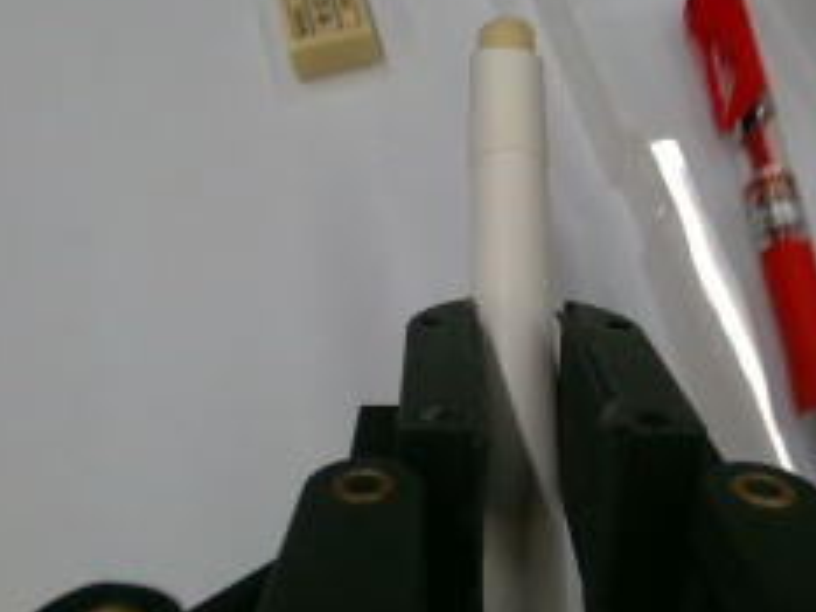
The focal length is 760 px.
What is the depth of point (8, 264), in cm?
18.2
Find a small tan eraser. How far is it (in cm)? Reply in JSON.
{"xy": [323, 19], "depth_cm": 19.9}
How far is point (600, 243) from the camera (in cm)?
18.1
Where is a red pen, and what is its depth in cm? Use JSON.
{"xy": [765, 211], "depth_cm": 17.1}
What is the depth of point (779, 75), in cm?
20.3
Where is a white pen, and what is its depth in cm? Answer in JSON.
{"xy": [506, 183], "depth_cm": 9.7}
